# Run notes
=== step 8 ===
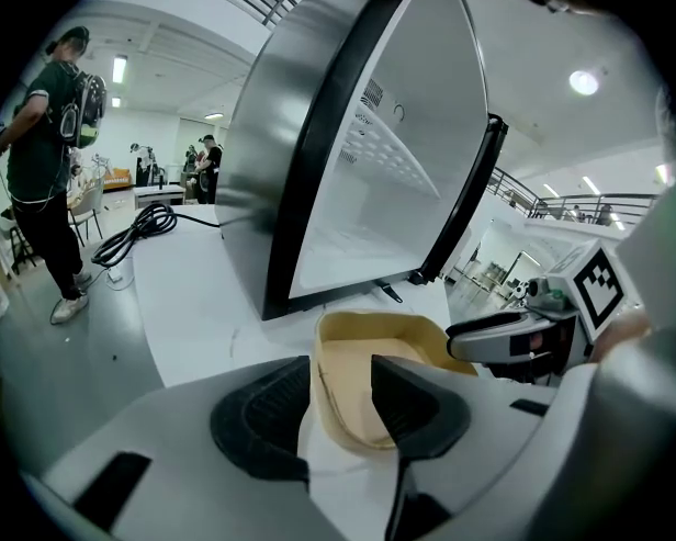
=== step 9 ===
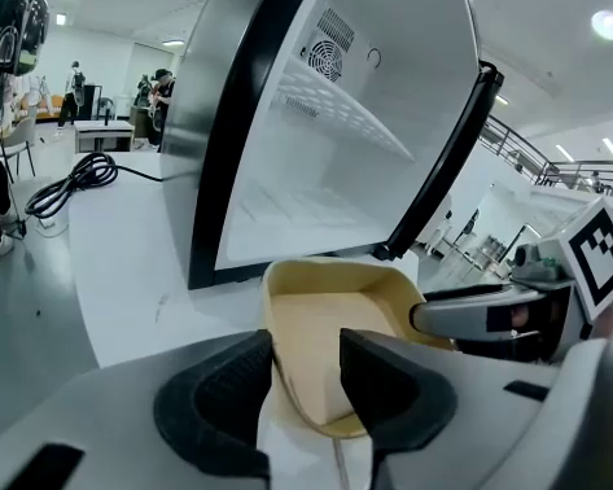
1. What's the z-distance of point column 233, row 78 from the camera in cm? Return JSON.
{"result_cm": 8.2}
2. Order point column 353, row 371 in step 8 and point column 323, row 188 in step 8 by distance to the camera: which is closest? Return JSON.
{"result": "point column 323, row 188 in step 8"}
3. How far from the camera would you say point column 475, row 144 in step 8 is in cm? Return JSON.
{"result_cm": 26.2}
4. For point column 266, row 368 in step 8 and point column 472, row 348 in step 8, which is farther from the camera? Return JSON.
{"result": "point column 472, row 348 in step 8"}
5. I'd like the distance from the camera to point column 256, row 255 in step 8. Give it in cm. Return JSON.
{"result_cm": 13.1}
